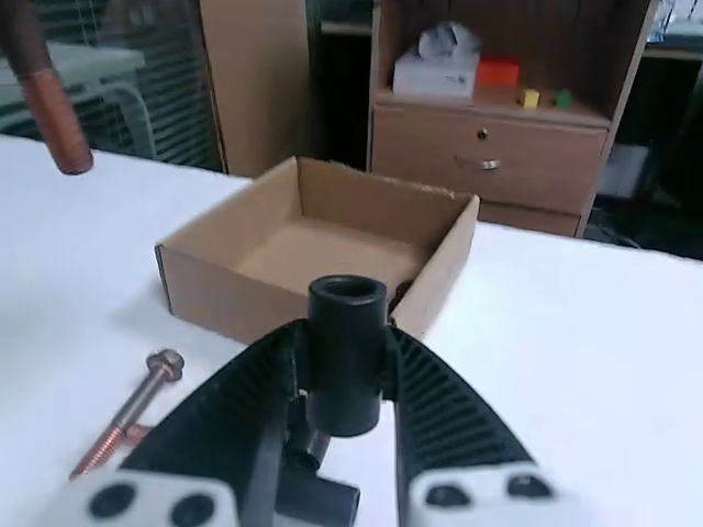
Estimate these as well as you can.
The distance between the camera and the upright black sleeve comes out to 12 centimetres.
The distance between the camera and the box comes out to 27 centimetres.
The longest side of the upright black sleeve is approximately 4 centimetres.
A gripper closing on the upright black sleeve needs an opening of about 2 centimetres.
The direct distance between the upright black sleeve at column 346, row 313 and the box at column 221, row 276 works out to 17 centimetres.
